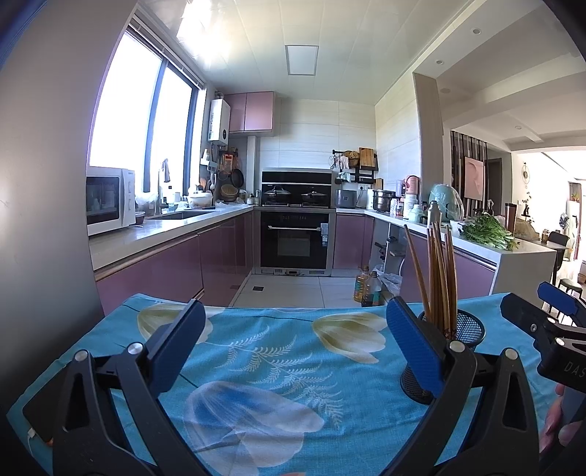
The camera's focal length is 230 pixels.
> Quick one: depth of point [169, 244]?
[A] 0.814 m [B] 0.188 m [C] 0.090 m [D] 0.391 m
[A] 0.814 m
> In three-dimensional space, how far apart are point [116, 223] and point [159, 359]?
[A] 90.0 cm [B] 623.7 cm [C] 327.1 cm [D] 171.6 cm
[A] 90.0 cm
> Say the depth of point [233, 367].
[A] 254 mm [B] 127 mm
[A] 254 mm
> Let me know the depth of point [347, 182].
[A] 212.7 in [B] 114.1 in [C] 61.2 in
[B] 114.1 in
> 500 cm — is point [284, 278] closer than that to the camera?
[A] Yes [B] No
[A] Yes
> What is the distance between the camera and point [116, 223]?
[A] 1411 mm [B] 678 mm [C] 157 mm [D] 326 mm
[B] 678 mm
